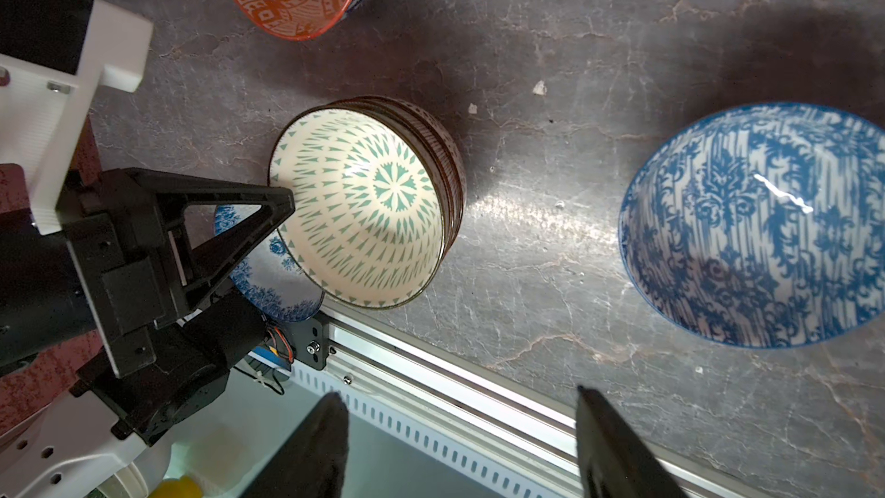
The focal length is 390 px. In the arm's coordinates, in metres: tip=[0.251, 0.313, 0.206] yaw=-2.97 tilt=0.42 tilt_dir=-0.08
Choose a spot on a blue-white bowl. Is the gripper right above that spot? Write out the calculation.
Blue-white bowl: pixel (777, 224)
Going straight down, the gripper lands at: (571, 175)
Error right in the image ~ 0.114 m
Error up in the image ~ -0.009 m
Image right, in the arm's axes = (cos(yaw), sin(yaw)) = (cos(-2.97), sin(-2.97)) = (-0.985, -0.171)
Image up, in the arm's axes = (-sin(yaw), cos(yaw)) = (0.171, -0.985)
Move = error right * image right + error up * image up = 0.114 * (-0.985, -0.171) + (-0.009) * (0.171, -0.985) = (-0.114, -0.011) m
Goal = tip + move = (0.251, 0.313) + (-0.114, -0.011) = (0.137, 0.302) m
Distance to move = sqrt((-0.114)**2 + (-0.011)**2) = 0.115 m
Lined up (within 0.02 m)? 0.115 >= 0.02, so no
